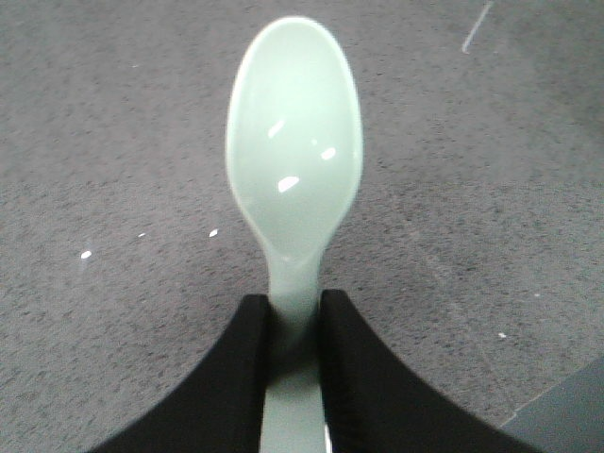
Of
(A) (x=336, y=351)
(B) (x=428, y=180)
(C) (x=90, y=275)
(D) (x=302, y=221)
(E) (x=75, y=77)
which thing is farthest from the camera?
(E) (x=75, y=77)

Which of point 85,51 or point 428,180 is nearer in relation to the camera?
point 428,180

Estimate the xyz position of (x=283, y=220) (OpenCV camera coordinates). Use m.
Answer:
(-0.003, 0.005, 0.155)

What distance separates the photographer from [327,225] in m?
0.151

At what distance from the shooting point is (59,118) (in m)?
0.444

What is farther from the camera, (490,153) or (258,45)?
(490,153)

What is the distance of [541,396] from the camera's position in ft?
1.200

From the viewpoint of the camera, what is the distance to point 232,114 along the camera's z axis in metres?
0.162

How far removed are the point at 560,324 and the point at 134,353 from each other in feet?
1.126

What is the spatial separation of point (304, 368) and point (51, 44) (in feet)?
1.579

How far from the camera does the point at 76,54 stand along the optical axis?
472mm

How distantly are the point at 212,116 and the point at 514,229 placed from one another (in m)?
0.294

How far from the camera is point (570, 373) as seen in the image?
0.372 metres

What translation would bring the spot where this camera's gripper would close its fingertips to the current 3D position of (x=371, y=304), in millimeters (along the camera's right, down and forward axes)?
(66, 52, 268)

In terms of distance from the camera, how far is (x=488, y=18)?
1.639 feet

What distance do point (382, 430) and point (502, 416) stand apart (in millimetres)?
357

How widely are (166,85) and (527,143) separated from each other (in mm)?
350

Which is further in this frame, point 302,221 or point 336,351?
point 302,221

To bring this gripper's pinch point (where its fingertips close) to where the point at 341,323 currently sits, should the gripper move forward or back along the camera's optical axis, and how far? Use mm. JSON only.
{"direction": "back", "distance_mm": 22}

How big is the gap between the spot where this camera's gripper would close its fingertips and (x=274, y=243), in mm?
21

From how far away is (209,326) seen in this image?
1.242 feet

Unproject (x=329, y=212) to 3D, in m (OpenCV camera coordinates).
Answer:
(0.013, 0.002, 0.155)

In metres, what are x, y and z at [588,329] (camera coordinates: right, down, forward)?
(0.241, 0.101, 0.384)

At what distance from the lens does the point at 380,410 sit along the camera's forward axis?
69 millimetres

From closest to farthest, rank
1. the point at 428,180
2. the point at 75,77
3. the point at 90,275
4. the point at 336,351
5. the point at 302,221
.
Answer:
the point at 336,351, the point at 302,221, the point at 90,275, the point at 428,180, the point at 75,77

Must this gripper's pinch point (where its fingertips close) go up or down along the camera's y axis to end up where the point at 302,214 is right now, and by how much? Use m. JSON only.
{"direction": "up", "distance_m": 0.027}

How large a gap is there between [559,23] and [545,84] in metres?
0.087
